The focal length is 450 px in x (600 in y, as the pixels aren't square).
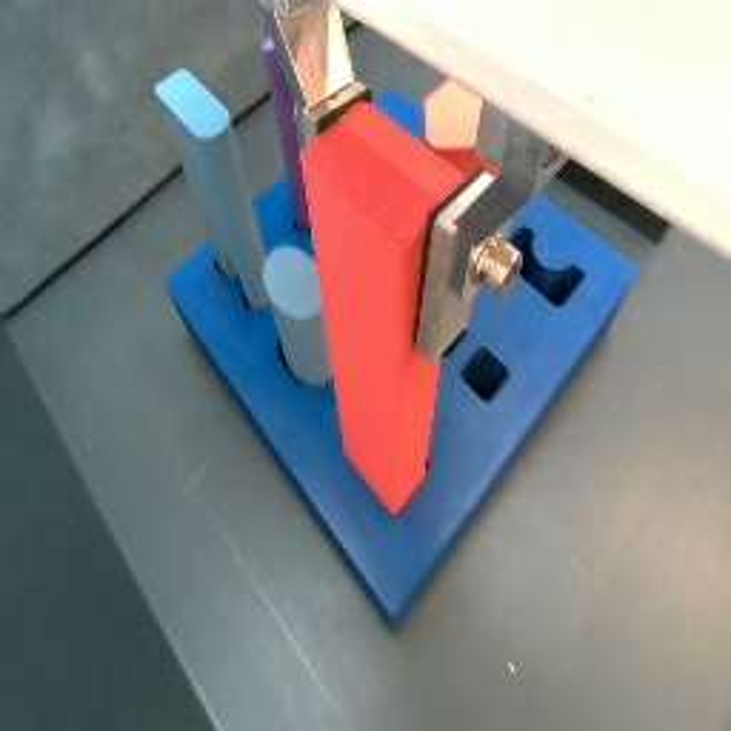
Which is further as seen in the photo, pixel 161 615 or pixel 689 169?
pixel 161 615

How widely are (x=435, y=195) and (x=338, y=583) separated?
8.12 inches

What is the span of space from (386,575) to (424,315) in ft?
0.422

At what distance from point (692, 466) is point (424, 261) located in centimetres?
26.5

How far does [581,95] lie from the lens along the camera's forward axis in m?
0.069

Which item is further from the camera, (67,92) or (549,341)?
(67,92)

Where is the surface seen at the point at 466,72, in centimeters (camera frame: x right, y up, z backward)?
(2.0, 4.1, -8.1)

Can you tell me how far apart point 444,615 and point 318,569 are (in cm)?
7.8

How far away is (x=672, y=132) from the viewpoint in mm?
63

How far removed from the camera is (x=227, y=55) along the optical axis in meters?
0.447

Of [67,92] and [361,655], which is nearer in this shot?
[361,655]

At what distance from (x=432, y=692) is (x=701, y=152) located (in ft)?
0.793

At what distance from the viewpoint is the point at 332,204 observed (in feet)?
0.418

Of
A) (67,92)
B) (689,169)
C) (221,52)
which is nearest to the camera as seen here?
(689,169)

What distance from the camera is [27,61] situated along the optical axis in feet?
1.206

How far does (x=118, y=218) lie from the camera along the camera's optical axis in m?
0.413

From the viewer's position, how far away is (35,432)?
30.4 cm

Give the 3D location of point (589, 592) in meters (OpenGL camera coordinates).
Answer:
(0.136, -0.098, -0.259)

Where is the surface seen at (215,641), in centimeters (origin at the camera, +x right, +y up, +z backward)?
(-8.4, -12.1, -26.4)

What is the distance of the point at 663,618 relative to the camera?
0.251m

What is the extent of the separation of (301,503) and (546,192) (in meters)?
0.292

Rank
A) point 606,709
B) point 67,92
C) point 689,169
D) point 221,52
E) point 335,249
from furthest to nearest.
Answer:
point 221,52 > point 67,92 > point 606,709 > point 335,249 > point 689,169

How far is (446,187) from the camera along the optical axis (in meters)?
0.119
